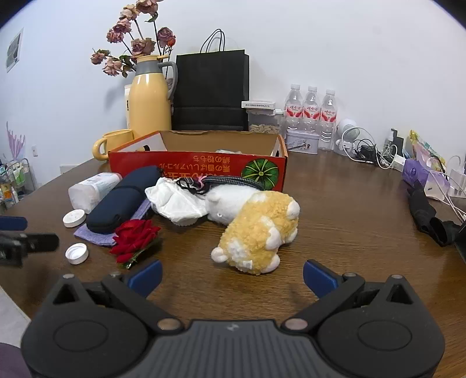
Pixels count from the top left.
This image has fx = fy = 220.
What's the yellow plush toy at pixel (x=266, y=223)'s width (centimeters)?
Answer:
5.1
For the yellow jug at pixel (x=149, y=100) and the red flower at pixel (x=134, y=234), whose distance to the camera is larger?
Answer:
yellow jug
Estimate how far from the lens the yellow mug at pixel (x=114, y=139) is. Use centimeters.
Answer:
53.2
